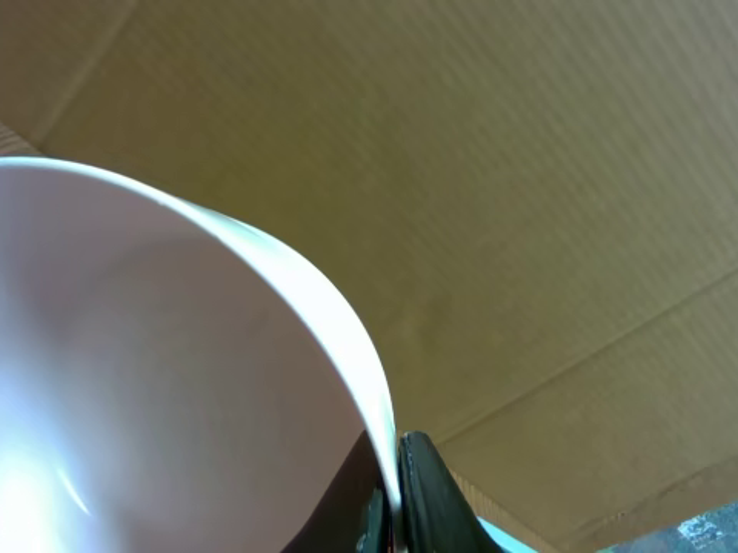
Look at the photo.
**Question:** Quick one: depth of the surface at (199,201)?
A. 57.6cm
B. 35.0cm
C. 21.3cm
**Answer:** B

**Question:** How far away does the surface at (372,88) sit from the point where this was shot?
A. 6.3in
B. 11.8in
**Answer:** B

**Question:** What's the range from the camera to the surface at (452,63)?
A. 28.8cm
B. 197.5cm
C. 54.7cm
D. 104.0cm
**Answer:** A

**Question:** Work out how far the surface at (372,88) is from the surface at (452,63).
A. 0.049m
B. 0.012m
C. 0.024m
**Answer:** A

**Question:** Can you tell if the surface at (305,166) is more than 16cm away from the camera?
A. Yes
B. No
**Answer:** A

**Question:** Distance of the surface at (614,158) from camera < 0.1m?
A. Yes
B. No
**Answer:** B

